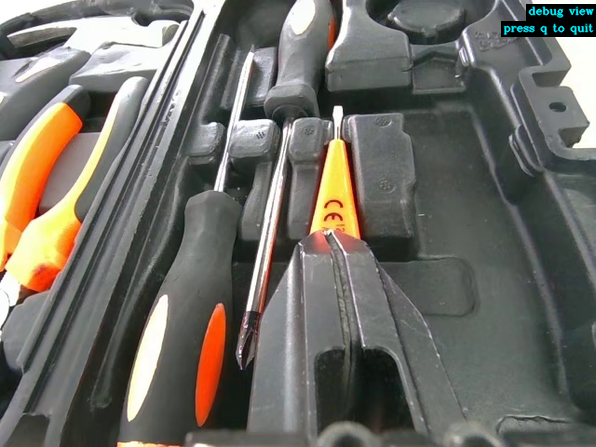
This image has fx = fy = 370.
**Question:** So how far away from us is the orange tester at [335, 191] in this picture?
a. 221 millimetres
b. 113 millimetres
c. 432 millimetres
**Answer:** b

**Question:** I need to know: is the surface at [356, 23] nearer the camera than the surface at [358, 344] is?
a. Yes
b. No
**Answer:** b

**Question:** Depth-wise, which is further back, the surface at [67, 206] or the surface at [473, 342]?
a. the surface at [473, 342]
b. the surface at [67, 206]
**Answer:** b

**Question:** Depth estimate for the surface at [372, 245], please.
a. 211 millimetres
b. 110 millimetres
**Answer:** b

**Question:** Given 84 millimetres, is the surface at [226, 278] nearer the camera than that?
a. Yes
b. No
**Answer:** b

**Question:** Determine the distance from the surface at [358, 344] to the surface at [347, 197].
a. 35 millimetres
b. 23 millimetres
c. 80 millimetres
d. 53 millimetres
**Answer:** d

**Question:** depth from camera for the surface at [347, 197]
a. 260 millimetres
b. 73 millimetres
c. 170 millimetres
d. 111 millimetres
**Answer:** d

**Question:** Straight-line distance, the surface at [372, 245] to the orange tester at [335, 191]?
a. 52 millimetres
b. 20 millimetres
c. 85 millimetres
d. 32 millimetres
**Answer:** b

